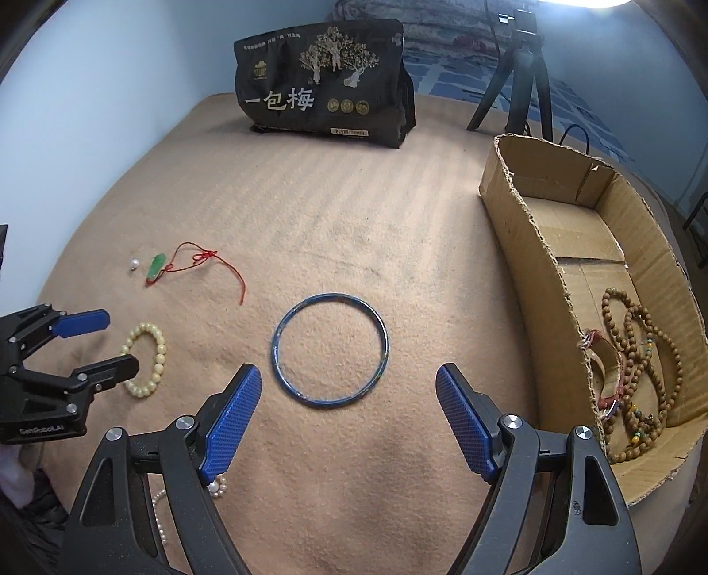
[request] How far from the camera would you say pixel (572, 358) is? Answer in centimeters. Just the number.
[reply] 8.8
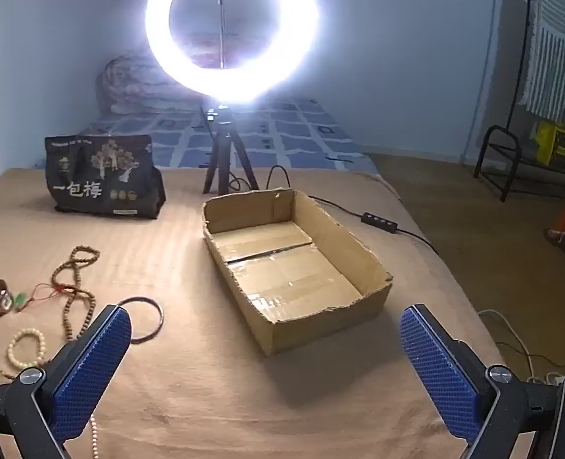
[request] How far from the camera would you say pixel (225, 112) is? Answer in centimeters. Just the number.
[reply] 49.7
